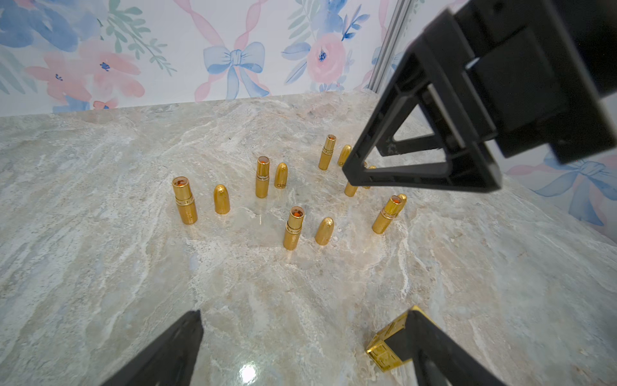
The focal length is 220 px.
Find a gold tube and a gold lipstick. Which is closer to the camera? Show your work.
Gold tube: pixel (185, 200), depth ≈ 24.5 cm
Gold lipstick: pixel (262, 177), depth ≈ 30.2 cm
Depths: 24.5 < 30.2
Answer: gold tube
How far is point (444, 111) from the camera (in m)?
0.094
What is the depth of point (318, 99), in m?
0.613
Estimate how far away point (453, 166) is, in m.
0.105
